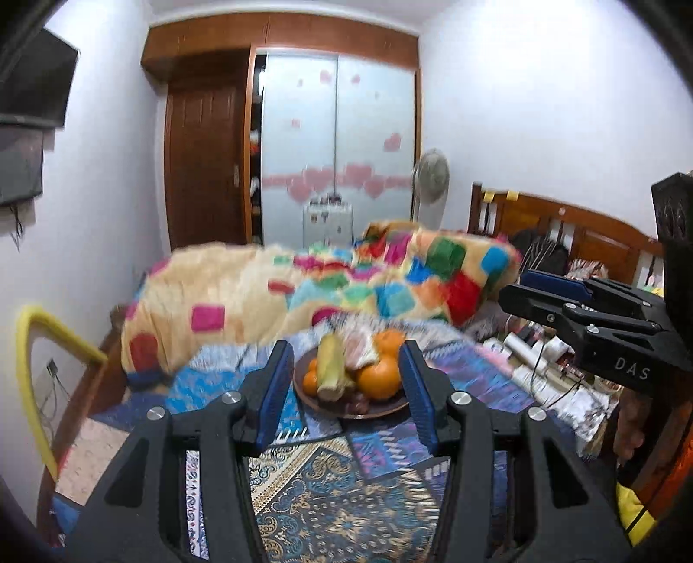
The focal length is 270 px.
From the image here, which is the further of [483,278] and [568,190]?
[568,190]

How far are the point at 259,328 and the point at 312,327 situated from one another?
130 mm

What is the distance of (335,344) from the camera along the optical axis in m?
0.361

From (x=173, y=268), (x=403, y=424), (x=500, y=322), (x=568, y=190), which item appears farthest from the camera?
(x=568, y=190)

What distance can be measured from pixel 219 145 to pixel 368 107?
1484 mm

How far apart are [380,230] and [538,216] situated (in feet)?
3.091

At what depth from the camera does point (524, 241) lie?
3.931ft

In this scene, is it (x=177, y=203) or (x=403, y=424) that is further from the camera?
(x=177, y=203)

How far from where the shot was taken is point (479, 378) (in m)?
0.369

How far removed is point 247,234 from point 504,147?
2026 millimetres

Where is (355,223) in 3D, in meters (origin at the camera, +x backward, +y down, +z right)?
(-2.310, -0.491, 0.073)

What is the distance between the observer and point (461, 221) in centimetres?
190.4

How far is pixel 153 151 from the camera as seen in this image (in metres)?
1.922

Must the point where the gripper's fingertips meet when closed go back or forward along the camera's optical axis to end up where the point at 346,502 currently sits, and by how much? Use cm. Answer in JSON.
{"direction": "forward", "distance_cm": 6.5}

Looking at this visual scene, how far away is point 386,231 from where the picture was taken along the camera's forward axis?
1236 mm

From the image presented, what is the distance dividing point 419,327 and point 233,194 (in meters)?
2.480

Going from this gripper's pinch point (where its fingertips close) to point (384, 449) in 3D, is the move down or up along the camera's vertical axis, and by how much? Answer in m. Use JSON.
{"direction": "down", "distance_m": 0.164}

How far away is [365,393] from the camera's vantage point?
1.071 feet

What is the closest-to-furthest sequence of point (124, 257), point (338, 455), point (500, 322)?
1. point (338, 455)
2. point (500, 322)
3. point (124, 257)

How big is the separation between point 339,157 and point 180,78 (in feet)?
6.430

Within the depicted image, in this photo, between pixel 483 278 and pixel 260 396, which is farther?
pixel 483 278

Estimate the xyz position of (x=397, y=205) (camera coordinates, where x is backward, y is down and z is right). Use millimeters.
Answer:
(-2376, -677, 466)

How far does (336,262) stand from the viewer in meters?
1.120

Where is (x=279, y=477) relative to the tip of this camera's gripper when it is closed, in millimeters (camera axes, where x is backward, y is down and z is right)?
(-91, 180, -74)

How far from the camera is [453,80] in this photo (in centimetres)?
160.8

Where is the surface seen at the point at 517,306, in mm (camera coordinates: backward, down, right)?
(-136, 16, 103)

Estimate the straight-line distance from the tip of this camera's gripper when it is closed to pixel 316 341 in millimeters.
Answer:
450
